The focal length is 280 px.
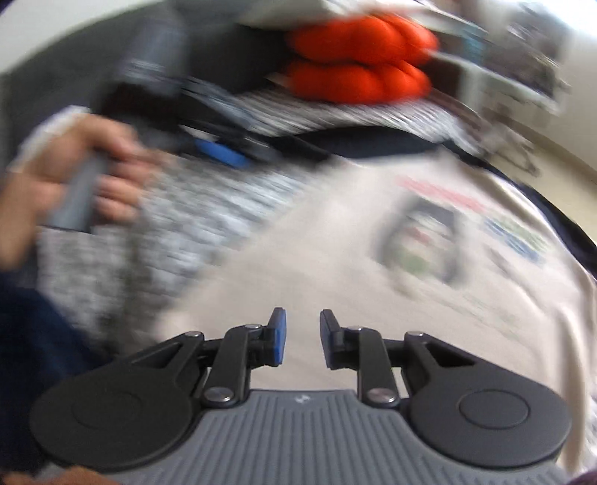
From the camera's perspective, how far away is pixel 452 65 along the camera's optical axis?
570 mm

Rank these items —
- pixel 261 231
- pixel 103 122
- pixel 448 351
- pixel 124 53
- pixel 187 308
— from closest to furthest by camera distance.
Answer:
1. pixel 448 351
2. pixel 103 122
3. pixel 187 308
4. pixel 261 231
5. pixel 124 53

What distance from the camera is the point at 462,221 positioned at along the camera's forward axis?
10.99 inches

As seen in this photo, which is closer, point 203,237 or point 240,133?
point 240,133

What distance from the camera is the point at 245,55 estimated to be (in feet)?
2.239

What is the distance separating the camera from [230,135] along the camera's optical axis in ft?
0.793

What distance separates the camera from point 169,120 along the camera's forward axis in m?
0.196

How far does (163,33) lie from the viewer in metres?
0.535

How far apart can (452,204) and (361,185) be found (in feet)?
0.383

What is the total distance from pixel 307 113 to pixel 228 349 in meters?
0.587

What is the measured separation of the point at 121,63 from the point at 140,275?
63.7cm

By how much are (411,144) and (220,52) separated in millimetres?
645

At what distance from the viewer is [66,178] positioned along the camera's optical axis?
0.465 feet

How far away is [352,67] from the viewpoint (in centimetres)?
55.2

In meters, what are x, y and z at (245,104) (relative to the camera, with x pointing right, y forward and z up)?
(-0.141, 0.642, 0.370)

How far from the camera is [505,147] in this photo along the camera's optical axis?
50.57 inches

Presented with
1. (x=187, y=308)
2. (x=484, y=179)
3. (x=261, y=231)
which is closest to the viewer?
(x=187, y=308)

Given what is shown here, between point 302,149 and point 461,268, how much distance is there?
0.270 meters

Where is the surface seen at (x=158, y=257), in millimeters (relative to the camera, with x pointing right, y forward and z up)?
(-157, 279, -12)

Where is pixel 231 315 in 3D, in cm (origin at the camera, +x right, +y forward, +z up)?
(-5.7, 22.1, -5.6)

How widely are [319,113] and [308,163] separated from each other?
0.814ft

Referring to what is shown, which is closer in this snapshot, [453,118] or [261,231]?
[261,231]
